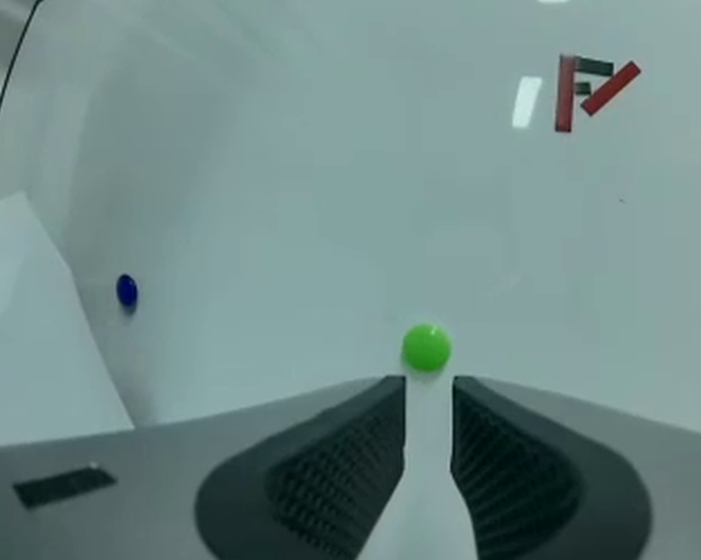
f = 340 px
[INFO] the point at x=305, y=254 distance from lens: 9.4 inches
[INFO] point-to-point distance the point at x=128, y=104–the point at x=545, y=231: 16.4 inches
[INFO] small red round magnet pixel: not visible
